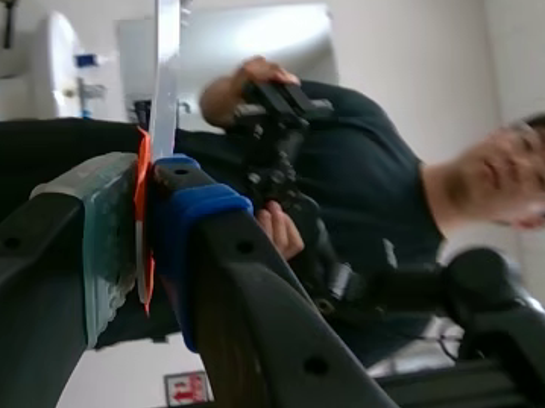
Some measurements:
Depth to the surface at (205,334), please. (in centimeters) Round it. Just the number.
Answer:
10
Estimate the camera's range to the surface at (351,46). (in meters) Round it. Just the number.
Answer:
2.42
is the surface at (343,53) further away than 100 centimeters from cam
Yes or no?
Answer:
Yes.
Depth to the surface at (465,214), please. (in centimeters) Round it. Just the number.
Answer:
102
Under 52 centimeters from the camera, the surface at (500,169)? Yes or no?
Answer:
No.
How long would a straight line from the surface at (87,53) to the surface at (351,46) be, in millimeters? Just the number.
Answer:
1066
